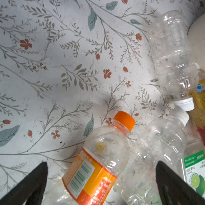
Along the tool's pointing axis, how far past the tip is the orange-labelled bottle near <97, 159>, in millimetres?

30 millimetres

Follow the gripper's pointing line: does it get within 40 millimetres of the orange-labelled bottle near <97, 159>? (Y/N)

Y

